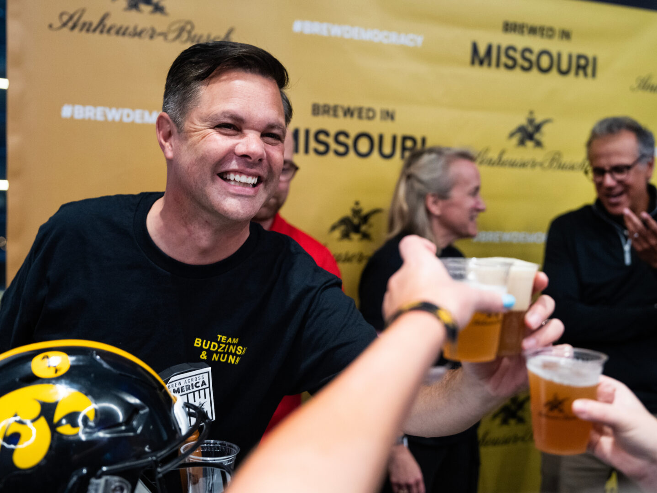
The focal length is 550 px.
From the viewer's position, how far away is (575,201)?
3.73 metres

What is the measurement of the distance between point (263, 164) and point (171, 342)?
1.96ft

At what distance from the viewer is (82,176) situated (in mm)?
2669

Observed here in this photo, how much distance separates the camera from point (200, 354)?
61.5 inches

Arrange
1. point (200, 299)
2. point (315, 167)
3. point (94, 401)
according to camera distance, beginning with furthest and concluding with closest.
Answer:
point (315, 167) > point (200, 299) > point (94, 401)

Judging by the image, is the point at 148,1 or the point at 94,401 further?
the point at 148,1

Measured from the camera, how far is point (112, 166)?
2.72m

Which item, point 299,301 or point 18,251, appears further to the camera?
point 18,251

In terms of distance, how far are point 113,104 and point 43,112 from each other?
324 millimetres

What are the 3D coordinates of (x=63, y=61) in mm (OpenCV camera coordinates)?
(-1268, -885, 2595)

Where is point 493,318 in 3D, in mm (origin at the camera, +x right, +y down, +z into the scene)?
(318, 139, 1062)

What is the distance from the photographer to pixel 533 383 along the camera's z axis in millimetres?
1108

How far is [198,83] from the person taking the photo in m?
1.69

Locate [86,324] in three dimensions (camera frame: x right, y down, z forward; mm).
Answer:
(-700, 226, 1569)

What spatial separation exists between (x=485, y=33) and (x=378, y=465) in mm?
3222

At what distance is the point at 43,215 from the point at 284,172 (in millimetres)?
1179

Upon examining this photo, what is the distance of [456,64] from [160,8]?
1728mm

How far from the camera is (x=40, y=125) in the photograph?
2590 mm

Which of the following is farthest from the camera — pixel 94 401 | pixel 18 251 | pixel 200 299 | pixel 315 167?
pixel 315 167

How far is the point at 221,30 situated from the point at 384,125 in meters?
1.05

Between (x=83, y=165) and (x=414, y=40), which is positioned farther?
(x=414, y=40)

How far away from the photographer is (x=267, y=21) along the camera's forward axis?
291 centimetres

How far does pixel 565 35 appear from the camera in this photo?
140 inches
